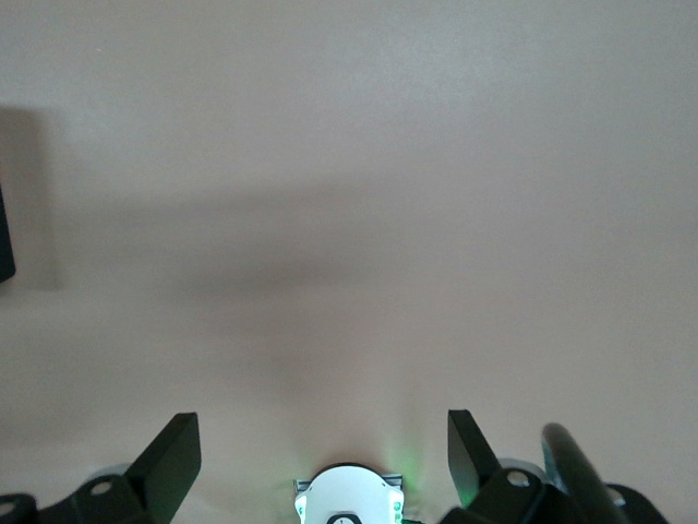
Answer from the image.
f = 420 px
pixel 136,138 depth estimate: 21.8 inches
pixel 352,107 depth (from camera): 21.1 inches
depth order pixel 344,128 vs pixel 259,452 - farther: Pixel 259,452
